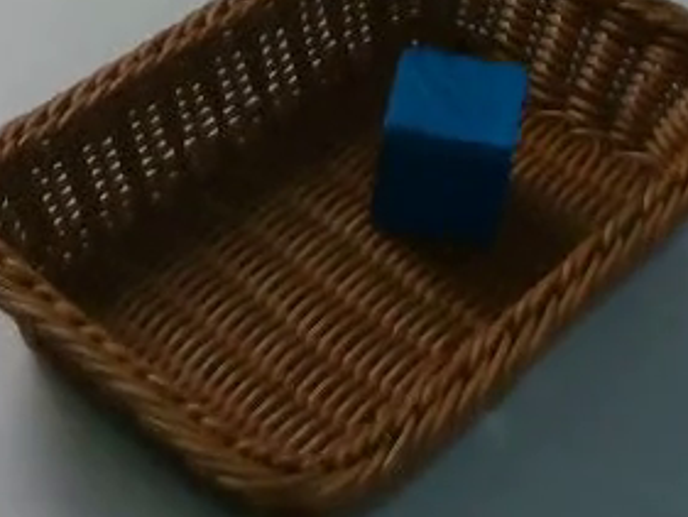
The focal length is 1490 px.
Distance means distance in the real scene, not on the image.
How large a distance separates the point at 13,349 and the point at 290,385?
0.339ft

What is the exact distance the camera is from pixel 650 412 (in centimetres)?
55.5

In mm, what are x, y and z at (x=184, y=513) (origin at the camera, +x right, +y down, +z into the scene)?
(-54, 86, 501)

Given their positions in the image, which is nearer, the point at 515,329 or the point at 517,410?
the point at 515,329

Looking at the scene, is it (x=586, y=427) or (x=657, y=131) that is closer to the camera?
(x=586, y=427)

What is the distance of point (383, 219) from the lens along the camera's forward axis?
581 millimetres

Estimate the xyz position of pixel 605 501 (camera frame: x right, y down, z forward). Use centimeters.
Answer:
(8.9, 8.3, 52.5)

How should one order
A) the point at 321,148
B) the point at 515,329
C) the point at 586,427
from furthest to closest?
1. the point at 321,148
2. the point at 586,427
3. the point at 515,329

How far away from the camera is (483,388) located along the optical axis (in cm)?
47.0

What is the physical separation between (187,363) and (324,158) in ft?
0.405

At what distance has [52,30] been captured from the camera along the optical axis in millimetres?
665

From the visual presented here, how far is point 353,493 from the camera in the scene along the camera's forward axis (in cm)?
44.0

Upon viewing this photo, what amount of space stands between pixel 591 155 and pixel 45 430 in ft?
0.842

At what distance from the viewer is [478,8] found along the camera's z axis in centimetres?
65.7

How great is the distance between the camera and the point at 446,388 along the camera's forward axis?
18.35 inches

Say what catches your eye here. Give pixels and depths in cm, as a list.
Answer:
- basket [160,60]: 56.1 cm
- cube [451,140]: 54.6 cm

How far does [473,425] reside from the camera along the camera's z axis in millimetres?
541

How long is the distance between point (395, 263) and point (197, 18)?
0.404 feet
